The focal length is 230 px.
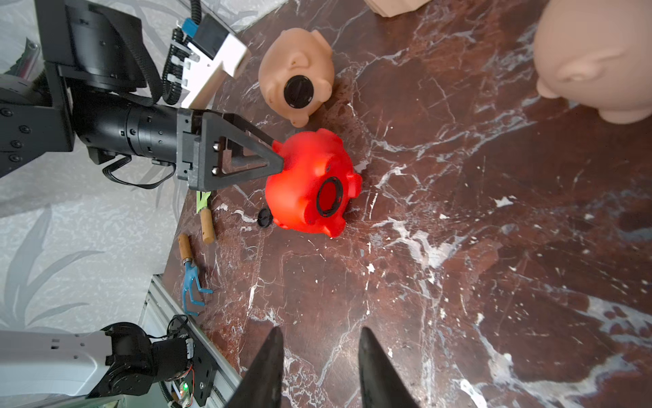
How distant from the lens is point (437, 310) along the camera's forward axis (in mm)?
222

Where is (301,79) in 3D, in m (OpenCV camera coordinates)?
(-0.024, -0.165, 0.320)

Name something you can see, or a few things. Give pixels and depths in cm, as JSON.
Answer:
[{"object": "peach piggy bank", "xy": [298, 75], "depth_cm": 31.7}]

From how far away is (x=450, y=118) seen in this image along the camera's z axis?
253mm

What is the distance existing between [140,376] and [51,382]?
0.349ft

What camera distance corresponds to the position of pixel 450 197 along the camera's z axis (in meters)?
0.237

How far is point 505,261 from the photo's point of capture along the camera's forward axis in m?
0.199

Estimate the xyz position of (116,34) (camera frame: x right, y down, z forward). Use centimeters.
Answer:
(-18.1, -14.3, 20.5)

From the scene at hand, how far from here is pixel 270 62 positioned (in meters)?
0.320

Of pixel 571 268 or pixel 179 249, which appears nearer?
pixel 571 268

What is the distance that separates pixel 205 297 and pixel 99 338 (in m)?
0.162

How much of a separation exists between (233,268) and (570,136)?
1.570 ft

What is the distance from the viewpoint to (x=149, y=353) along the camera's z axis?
40.0 centimetres

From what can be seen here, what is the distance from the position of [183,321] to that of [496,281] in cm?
56.6

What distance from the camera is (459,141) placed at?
0.797 ft

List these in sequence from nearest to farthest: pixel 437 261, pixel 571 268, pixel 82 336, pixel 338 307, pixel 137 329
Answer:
1. pixel 571 268
2. pixel 437 261
3. pixel 338 307
4. pixel 82 336
5. pixel 137 329

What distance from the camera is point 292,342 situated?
319 millimetres

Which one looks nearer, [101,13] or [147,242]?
[101,13]
